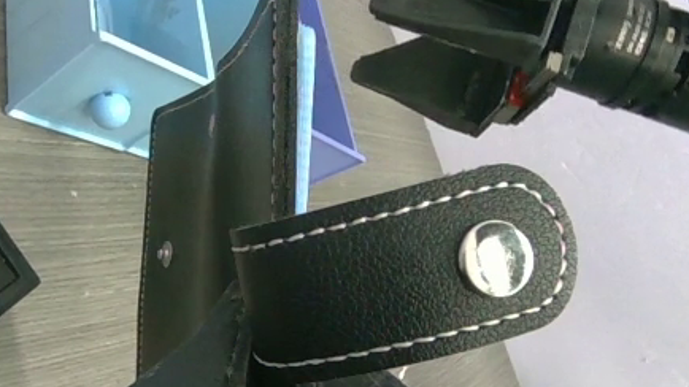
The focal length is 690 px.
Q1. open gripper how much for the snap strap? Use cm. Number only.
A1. 2.0

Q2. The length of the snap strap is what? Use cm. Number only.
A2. 3.9

